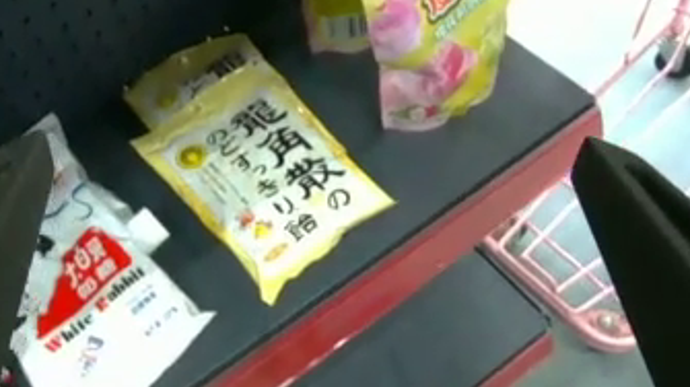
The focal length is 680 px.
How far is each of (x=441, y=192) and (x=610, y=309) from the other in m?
0.51

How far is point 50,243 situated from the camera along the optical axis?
0.50 metres

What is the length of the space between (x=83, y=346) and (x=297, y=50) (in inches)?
13.45

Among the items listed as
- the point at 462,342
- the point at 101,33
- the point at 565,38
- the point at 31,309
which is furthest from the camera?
the point at 565,38

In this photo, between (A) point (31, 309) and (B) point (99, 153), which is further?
(B) point (99, 153)

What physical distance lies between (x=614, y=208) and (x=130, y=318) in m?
0.43

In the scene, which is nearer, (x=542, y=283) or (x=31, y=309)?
(x=31, y=309)

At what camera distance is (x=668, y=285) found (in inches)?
4.15

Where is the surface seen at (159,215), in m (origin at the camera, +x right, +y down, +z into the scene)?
(-0.154, 0.019, 0.554)

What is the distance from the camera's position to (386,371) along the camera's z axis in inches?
35.20

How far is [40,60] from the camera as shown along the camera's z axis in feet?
1.84

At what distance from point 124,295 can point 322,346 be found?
0.16m

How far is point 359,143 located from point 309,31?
4.83 inches

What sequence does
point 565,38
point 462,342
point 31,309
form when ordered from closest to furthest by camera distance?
point 31,309, point 462,342, point 565,38

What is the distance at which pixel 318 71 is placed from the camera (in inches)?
25.41

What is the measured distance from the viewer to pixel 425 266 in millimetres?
573

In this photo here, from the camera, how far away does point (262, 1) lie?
676 mm

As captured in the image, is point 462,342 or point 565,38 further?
point 565,38

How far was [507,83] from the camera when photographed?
0.64 metres

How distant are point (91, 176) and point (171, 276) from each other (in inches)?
5.28

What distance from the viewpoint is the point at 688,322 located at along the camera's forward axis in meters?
0.10

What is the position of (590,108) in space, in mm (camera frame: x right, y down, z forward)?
(212, -74, 625)

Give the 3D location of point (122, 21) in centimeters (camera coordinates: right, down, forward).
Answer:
(-20.0, -15.4, 59.2)
